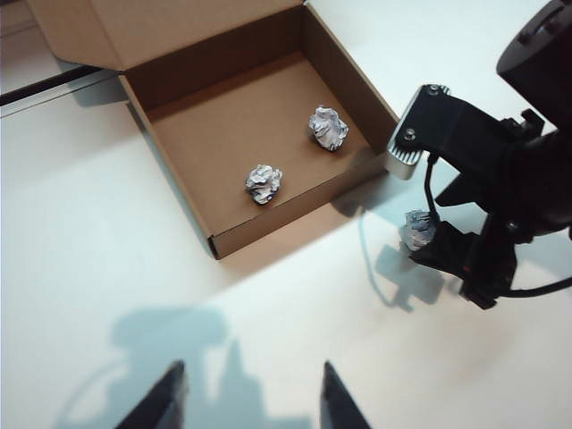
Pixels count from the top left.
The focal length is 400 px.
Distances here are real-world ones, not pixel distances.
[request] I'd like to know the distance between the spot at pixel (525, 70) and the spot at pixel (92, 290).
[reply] Straight line: 36.2 cm.
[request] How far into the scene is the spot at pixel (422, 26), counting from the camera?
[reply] About 50.4 cm from the camera.
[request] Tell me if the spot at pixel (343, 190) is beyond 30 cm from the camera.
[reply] yes
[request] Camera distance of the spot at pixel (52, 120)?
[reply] Roughly 42.5 cm from the viewpoint.
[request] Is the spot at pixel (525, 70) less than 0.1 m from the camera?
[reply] no
